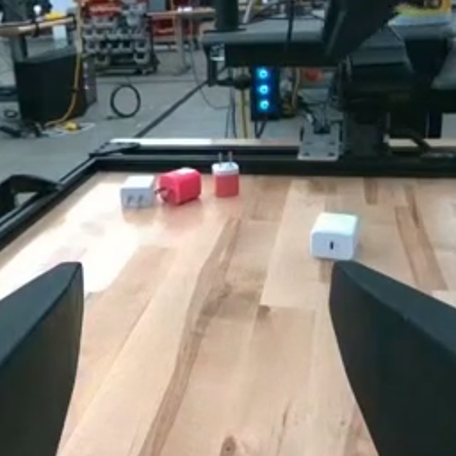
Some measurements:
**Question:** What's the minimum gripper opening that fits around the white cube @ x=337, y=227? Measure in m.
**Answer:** My estimate is 0.038 metres.

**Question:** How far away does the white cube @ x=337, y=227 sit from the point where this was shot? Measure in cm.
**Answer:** About 52.1 centimetres.

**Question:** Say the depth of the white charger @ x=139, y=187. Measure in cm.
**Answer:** 67.9 centimetres from the camera.

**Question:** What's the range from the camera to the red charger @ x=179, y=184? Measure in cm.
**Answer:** The depth is 67.4 centimetres.

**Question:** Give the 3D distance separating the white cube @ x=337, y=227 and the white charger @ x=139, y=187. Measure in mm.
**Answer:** About 244 millimetres, straight-line.

